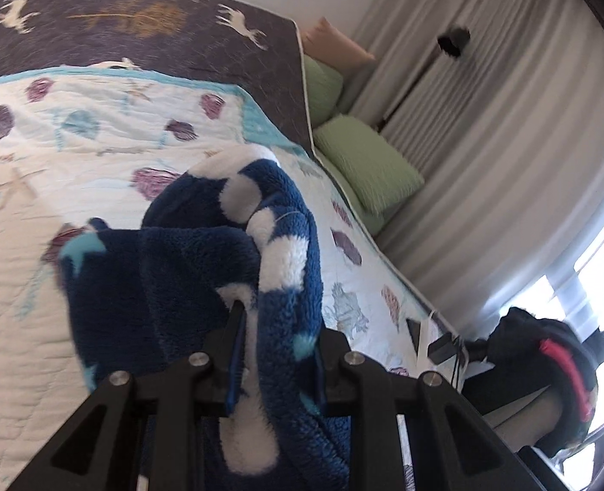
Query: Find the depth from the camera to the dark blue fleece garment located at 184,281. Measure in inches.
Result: 4.8
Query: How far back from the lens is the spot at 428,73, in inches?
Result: 37.9
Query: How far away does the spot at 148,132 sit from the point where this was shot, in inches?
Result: 21.4
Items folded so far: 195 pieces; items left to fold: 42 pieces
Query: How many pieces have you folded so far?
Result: I have folded 195 pieces so far.
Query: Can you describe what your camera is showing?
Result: My gripper is holding up a dark blue fleecy cloth with white and light blue patches over a bed with a printed cover, with green cushions and pale curtains behind.
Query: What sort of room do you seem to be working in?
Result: It looks like a bedroom.
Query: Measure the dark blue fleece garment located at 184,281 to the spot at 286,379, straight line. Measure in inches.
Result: 2.8
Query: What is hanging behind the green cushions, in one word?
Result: Curtains
